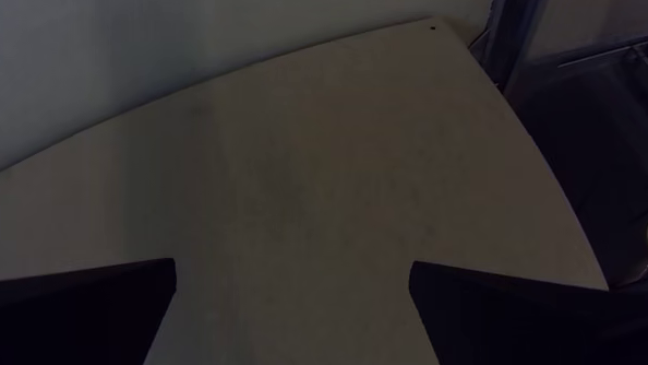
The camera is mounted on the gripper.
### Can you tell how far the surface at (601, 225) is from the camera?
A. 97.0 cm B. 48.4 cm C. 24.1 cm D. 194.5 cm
A

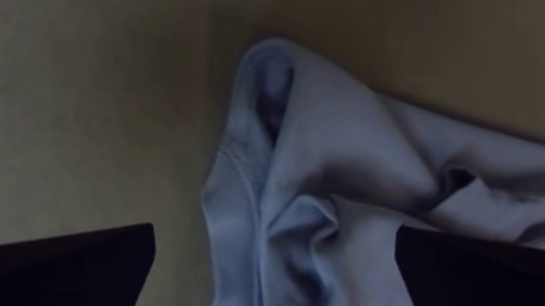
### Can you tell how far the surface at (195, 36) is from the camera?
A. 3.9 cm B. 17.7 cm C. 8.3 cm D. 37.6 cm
B

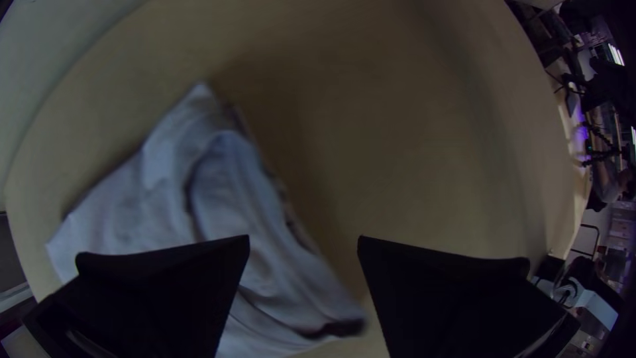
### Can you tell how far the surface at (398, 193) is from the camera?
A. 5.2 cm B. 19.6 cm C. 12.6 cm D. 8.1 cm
B

